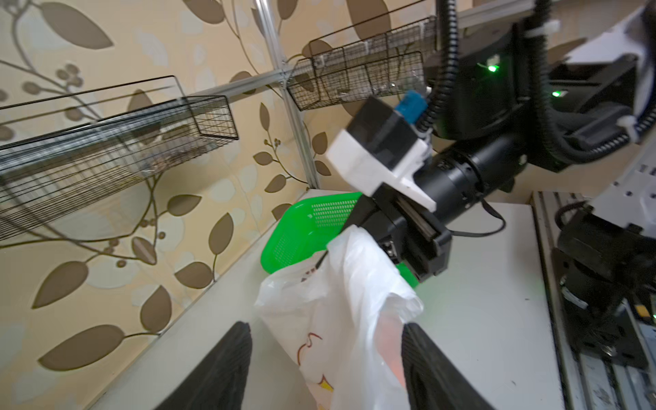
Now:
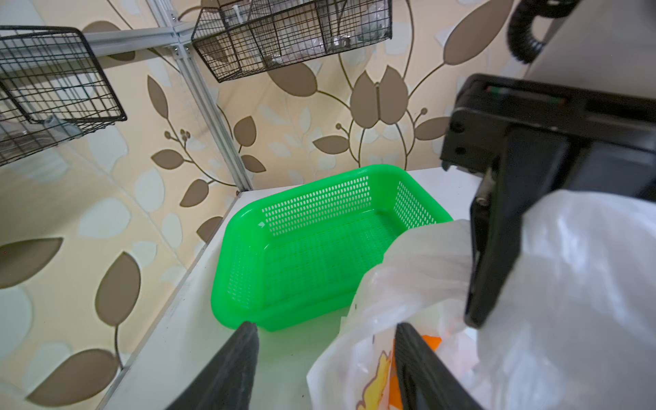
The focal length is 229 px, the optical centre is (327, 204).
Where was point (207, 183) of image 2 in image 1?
[285, 178]
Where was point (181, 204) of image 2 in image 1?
[265, 190]
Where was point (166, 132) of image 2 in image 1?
[265, 140]
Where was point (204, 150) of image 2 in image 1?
[288, 153]
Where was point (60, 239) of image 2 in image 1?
[200, 197]
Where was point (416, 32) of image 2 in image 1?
hidden
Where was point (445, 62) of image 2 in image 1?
hidden
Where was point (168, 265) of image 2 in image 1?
[249, 228]
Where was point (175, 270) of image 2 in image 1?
[253, 233]
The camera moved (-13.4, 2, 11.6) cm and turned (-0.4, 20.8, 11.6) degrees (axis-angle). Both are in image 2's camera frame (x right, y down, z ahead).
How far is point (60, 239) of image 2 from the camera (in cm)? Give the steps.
Same point in image 1: (200, 197)
Lens distortion: small
With the camera's turn undone = (200, 197) rotated by (0.4, -20.8, -11.6) degrees = (58, 238)
Shift in x = 58 - 60 = -2 px, too small to triangulate
Depth: about 33.5 cm
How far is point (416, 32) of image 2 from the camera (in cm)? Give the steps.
Same point in image 1: hidden, so can't triangulate
Depth: about 50.9 cm
